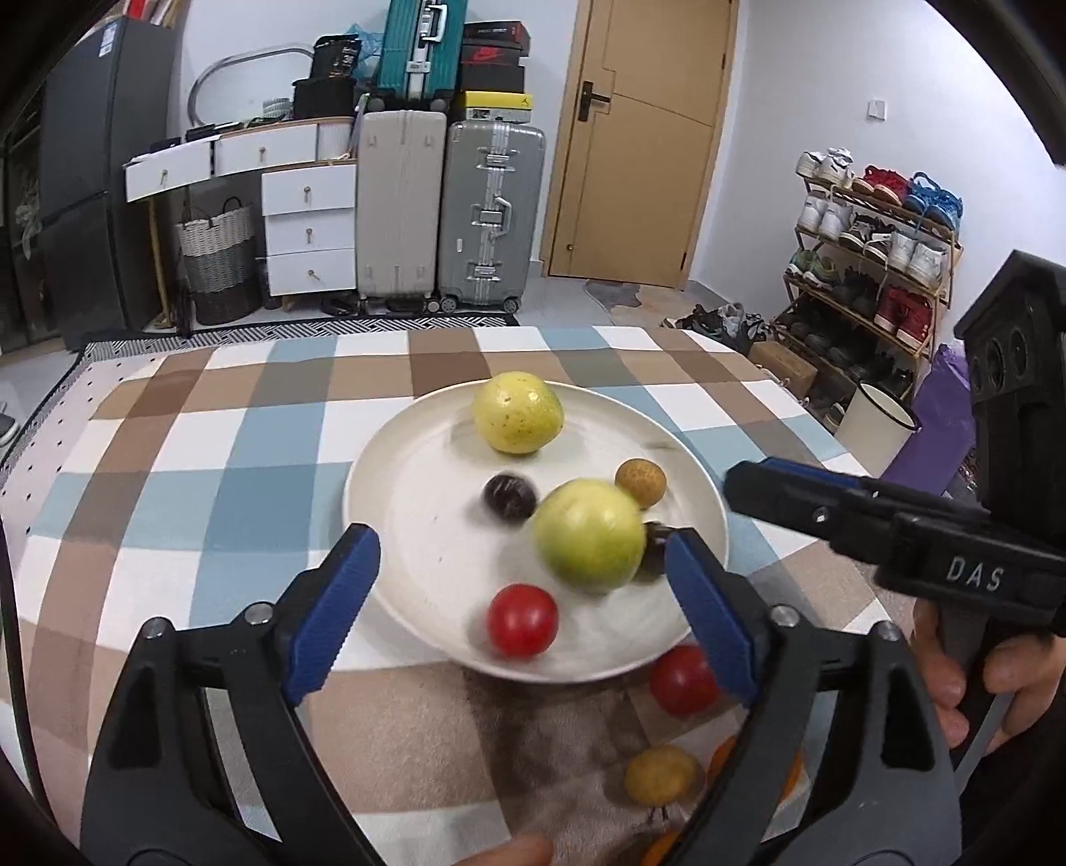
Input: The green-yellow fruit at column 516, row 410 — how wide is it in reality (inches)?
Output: 1.9 in
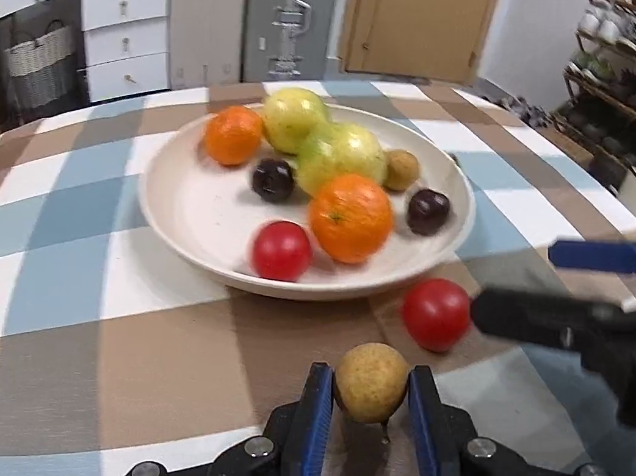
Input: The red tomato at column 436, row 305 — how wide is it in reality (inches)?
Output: 1.1 in
